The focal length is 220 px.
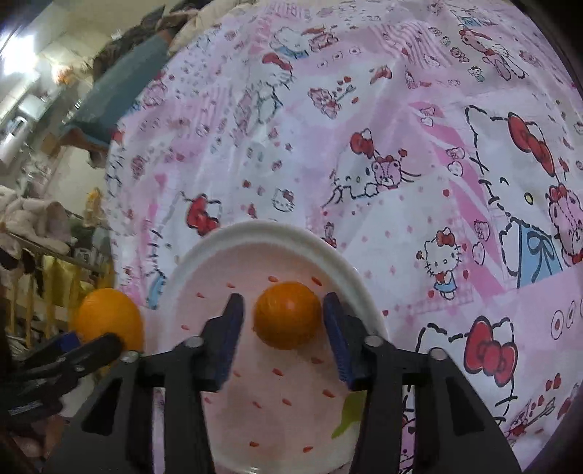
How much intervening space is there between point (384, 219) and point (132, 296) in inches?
10.53

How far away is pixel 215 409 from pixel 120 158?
0.391 meters

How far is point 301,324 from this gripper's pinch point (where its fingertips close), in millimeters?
22

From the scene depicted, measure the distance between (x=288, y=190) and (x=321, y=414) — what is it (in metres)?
0.164

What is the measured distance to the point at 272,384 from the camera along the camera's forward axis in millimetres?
142

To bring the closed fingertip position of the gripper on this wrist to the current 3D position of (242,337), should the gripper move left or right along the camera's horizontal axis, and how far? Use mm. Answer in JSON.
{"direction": "left", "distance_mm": 33}

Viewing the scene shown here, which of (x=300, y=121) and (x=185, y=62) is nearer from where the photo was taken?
(x=300, y=121)

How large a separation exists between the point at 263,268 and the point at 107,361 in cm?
13.6

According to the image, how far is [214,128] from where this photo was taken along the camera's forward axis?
0.257 m

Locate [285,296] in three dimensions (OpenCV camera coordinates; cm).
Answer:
(0.1, 2.7, 11.2)

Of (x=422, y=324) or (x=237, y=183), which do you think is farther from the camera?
(x=237, y=183)

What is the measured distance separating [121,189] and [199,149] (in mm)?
184

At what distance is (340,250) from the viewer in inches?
5.75

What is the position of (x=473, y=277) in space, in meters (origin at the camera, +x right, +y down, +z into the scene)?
(0.108, 0.020, 0.092)

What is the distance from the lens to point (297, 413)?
0.410ft

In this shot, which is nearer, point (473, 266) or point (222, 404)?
point (473, 266)

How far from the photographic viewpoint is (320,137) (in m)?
0.177

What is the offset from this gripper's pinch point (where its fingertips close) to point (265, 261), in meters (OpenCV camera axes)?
(-0.014, -0.023, 0.034)

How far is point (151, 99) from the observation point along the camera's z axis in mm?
285

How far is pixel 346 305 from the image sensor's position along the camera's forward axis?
0.394 feet

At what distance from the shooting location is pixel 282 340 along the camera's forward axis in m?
0.112

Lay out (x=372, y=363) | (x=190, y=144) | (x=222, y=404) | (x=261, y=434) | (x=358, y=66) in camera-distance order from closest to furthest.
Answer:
1. (x=372, y=363)
2. (x=261, y=434)
3. (x=222, y=404)
4. (x=358, y=66)
5. (x=190, y=144)

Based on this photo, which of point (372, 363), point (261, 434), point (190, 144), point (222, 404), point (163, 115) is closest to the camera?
point (372, 363)

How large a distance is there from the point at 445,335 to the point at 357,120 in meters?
0.170

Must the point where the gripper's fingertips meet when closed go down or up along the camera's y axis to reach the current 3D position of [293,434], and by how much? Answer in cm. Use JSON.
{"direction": "down", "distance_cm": 10.0}

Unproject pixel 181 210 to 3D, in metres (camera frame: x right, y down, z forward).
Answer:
(-0.112, -0.035, 0.231)

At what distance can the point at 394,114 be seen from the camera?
14.8 centimetres
